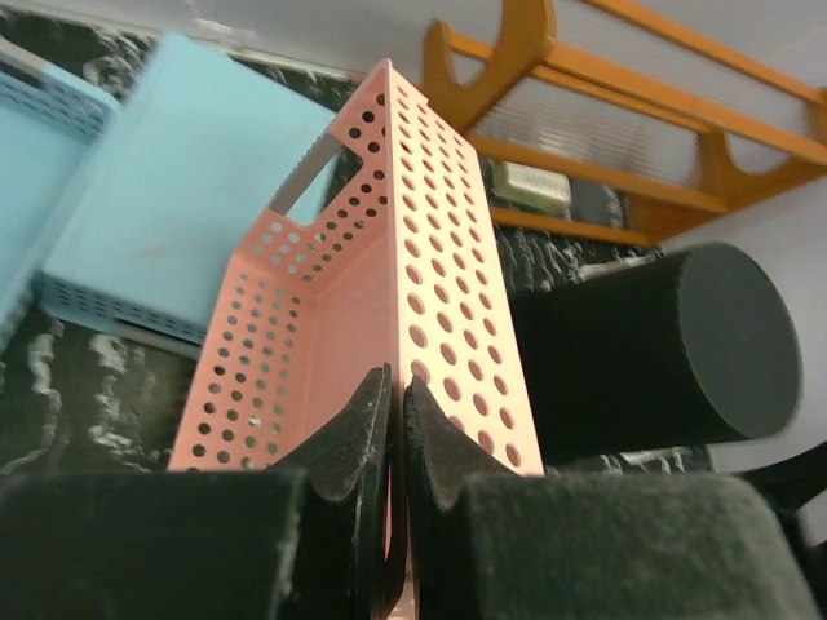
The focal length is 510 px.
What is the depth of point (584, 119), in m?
0.64
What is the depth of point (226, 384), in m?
0.29
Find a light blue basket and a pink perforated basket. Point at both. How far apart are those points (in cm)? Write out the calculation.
Light blue basket: at (208, 136), depth: about 46.6 cm
Pink perforated basket: at (268, 381), depth: about 30.4 cm
Offset across the image: about 22.8 cm
Depth offset = 46.6 - 30.4 = 16.2 cm
Distance = sqrt(offset across the image^2 + depth offset^2) = sqrt(22.8^2 + 16.2^2) = 28.0 cm
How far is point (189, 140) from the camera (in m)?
0.46
